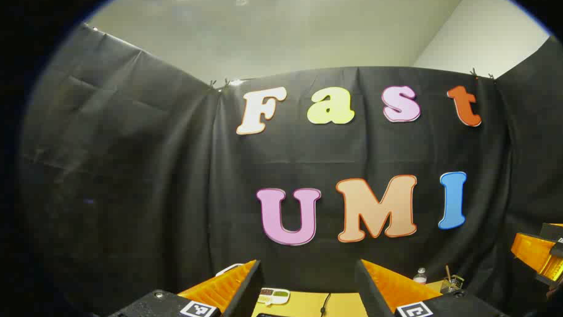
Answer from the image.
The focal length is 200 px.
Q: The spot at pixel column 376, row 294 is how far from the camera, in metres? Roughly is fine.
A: approx. 0.08 metres
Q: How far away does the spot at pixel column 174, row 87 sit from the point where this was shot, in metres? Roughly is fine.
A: approx. 1.08 metres
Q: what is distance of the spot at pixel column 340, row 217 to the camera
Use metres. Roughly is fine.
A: approx. 0.77 metres
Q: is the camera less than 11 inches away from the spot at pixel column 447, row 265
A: no
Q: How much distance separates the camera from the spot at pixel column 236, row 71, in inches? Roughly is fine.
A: approx. 97 inches
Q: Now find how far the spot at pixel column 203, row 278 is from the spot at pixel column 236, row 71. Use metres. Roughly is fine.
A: approx. 2.65 metres
